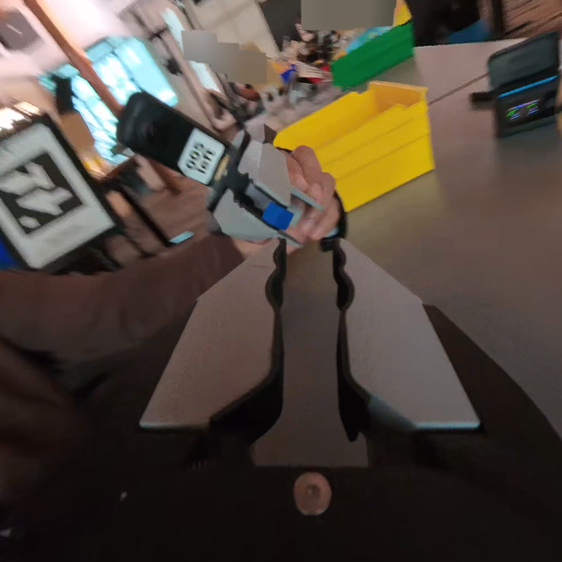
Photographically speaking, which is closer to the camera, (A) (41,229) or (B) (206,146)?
(B) (206,146)

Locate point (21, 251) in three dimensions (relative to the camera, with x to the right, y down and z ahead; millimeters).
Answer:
(-580, -68, 790)

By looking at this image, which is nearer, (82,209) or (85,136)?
(82,209)

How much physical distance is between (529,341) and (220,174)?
27.8 cm

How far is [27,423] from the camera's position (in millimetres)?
408

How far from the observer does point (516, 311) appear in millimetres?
215

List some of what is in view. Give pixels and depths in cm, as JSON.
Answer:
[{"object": "grey table", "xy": [530, 282], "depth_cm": 22.5}, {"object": "yellow bin", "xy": [367, 144], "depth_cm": 38.4}, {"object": "black-and-white marker board", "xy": [33, 194], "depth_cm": 78.0}, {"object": "green bin", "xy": [371, 56], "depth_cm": 103.9}, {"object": "screen", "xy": [529, 98], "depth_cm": 34.7}]

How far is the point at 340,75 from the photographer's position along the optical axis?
1087 mm

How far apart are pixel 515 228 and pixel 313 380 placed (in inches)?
8.80

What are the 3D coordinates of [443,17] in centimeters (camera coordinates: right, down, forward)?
(177.3, -285.7, 325.0)

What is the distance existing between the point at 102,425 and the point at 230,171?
0.22 meters

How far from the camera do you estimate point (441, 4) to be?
10.608ft

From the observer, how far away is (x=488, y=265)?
10.06 inches

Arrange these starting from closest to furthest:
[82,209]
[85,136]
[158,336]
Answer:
[158,336], [82,209], [85,136]

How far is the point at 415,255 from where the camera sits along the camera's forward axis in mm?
311

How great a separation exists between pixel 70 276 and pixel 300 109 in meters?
1.10

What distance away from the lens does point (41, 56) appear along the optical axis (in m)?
4.96

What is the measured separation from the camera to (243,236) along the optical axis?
0.20m
